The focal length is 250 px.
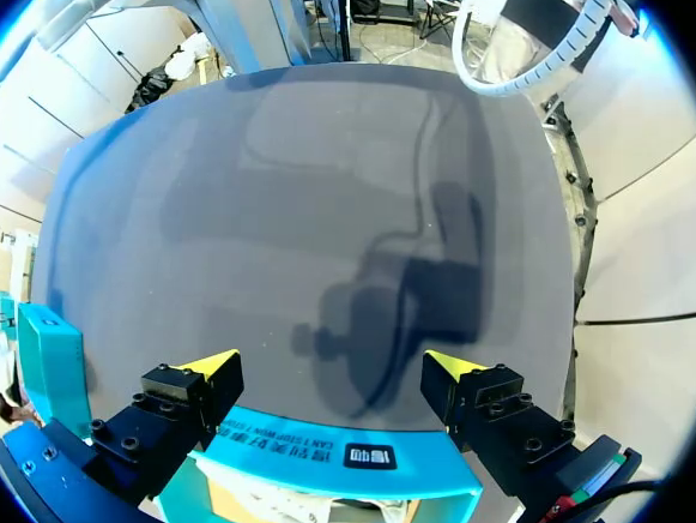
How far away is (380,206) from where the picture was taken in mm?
343

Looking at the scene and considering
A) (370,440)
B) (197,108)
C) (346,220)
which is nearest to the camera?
(370,440)

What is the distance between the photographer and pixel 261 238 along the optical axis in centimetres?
34.4

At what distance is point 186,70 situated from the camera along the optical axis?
1457 mm

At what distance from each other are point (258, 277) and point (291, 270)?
0.162ft

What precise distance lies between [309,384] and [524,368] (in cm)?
31.4

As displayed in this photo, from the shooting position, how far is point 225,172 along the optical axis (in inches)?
14.60

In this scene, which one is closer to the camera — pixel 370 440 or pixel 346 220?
pixel 370 440

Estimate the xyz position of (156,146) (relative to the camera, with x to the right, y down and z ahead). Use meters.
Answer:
(-0.425, -0.258, 0.403)

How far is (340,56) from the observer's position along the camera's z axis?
3.917 ft

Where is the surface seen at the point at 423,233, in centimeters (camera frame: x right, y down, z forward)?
(10.3, -3.8, 33.3)

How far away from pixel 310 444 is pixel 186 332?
0.247 meters

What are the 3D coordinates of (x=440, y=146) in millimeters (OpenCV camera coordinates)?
(150, -182, 358)

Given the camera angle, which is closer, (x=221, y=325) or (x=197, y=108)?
(x=221, y=325)

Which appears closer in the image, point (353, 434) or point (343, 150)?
point (353, 434)

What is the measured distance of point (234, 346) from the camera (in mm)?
316

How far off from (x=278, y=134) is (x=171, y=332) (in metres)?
0.373

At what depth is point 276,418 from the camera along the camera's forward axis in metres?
0.287

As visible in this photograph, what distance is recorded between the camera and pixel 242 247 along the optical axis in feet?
1.124

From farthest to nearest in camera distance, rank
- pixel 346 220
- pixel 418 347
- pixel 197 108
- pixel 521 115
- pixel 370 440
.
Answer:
pixel 197 108
pixel 521 115
pixel 346 220
pixel 418 347
pixel 370 440

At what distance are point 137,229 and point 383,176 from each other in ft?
1.528

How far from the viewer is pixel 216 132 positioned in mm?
392

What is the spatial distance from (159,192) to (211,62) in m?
2.213
